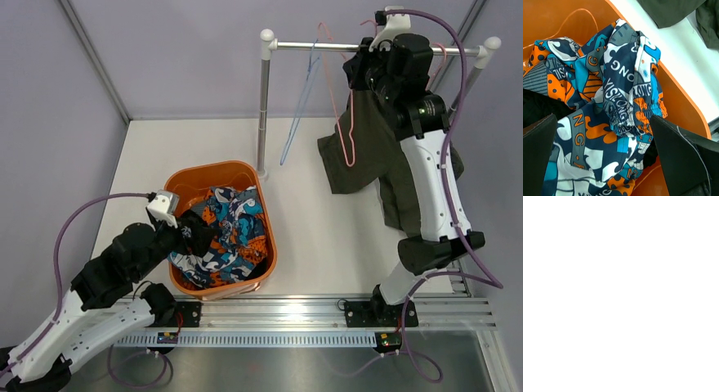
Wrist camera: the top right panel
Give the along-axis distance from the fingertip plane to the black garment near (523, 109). Approximately 0.079 m.
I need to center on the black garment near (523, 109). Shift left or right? Left.
